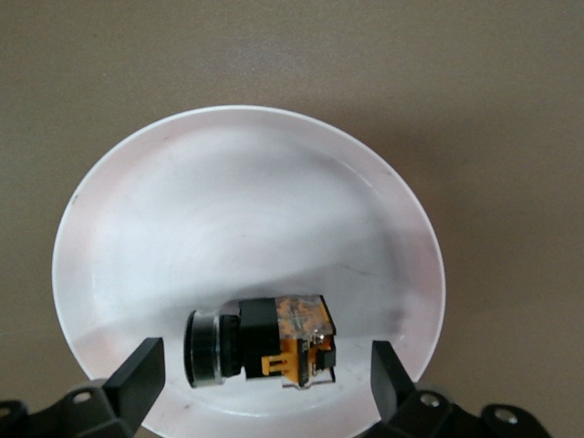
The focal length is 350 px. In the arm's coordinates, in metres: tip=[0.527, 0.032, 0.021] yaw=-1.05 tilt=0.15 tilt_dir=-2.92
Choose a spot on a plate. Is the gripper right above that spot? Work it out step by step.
Plate: at (222, 204)
Where the gripper would land: (270, 349)
Error right in the picture ≈ -0.024 m
Error up in the picture ≈ 0.063 m
Picture right, in the arm's axes = (cos(yaw), sin(yaw)) = (cos(-1.05), sin(-1.05)) = (0.498, -0.867)
Picture up, in the arm's axes = (-sin(yaw), cos(yaw)) = (0.867, 0.498)
Move = error right * picture right + error up * picture up = -0.024 * (0.498, -0.867) + 0.063 * (0.867, 0.498) = (0.043, 0.052) m
Target = tip + move = (0.527, 0.032) + (0.043, 0.052) = (0.570, 0.084) m
Distance to move = sqrt(0.043^2 + 0.052^2) = 0.067 m
Lined up (within 0.02 m)? 0.067 >= 0.02, so no
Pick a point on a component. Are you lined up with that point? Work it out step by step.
Component: at (283, 335)
Where the gripper would land: (270, 349)
Error right in the picture ≈ 0.007 m
Error up in the picture ≈ 0.012 m
Picture right, in the arm's axes = (cos(yaw), sin(yaw)) = (cos(-1.05), sin(-1.05)) = (0.498, -0.867)
Picture up, in the arm's axes = (-sin(yaw), cos(yaw)) = (0.867, 0.498)
Move = error right * picture right + error up * picture up = 0.007 * (0.498, -0.867) + 0.012 * (0.867, 0.498) = (0.014, 0.000) m
Target = tip + move = (0.527, 0.032) + (0.014, 0.000) = (0.541, 0.032) m
Distance to move = sqrt(0.014^2 + 0.000^2) = 0.014 m
Lined up (within 0.02 m)? 0.014 < 0.02, so yes
